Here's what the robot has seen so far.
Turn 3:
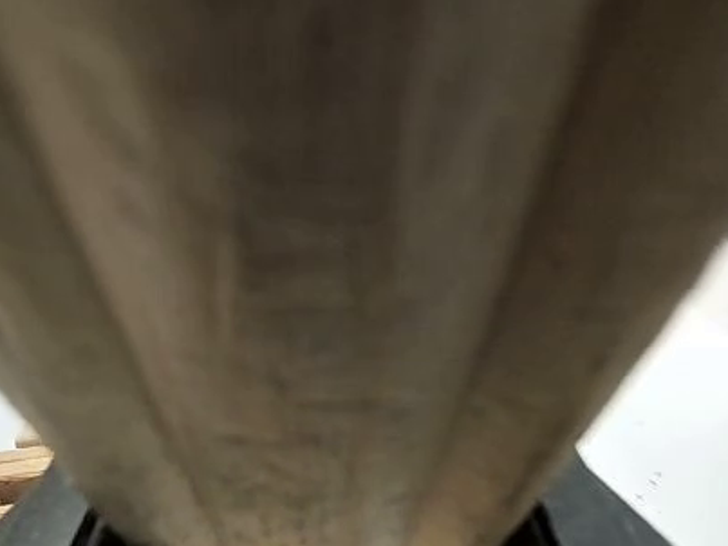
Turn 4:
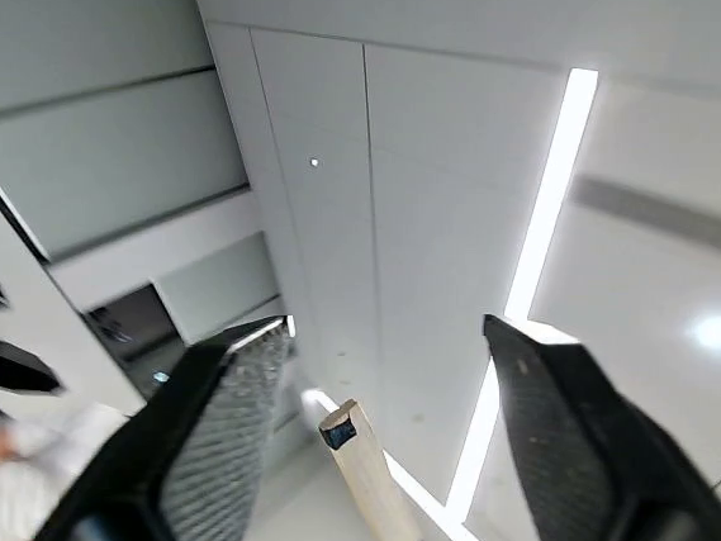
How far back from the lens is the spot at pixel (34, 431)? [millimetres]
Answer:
1103
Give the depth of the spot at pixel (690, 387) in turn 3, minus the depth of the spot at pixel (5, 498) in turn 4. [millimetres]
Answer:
-698
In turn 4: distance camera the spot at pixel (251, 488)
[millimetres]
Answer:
75
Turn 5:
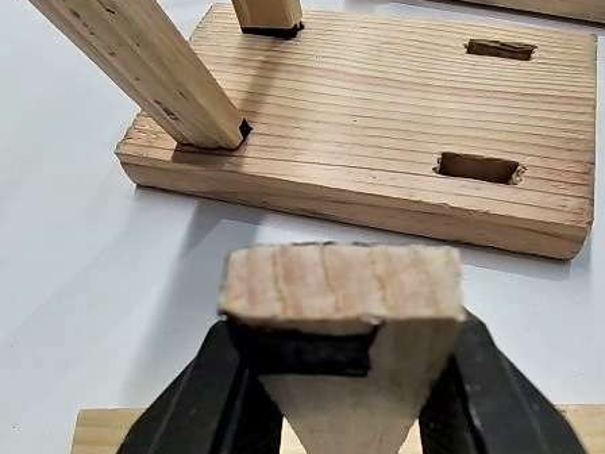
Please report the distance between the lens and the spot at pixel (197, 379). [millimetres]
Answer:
65
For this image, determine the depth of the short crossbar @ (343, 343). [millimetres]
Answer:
57
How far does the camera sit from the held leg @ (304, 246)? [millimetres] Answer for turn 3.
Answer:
40
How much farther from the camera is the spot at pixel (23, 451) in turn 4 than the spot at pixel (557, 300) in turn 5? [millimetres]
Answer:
920
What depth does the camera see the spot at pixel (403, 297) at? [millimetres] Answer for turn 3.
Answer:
43
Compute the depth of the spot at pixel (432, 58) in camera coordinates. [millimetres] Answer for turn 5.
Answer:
218
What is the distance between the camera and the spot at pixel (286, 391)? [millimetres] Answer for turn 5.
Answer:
65
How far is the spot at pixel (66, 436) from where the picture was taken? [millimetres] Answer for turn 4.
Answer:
1113
